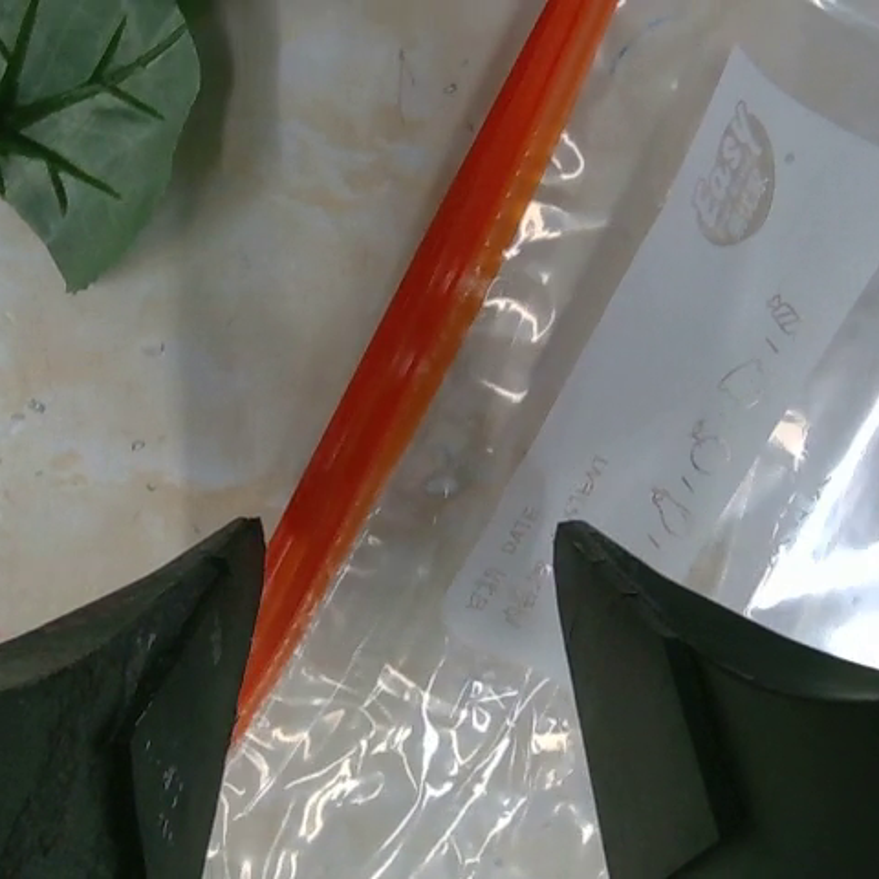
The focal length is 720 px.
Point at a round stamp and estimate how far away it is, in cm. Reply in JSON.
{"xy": [735, 174], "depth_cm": 15.3}
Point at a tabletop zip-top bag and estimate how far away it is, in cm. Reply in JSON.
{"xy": [722, 458], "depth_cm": 16.9}
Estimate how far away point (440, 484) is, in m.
0.165
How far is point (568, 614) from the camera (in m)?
0.140
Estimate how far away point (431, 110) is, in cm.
14.5
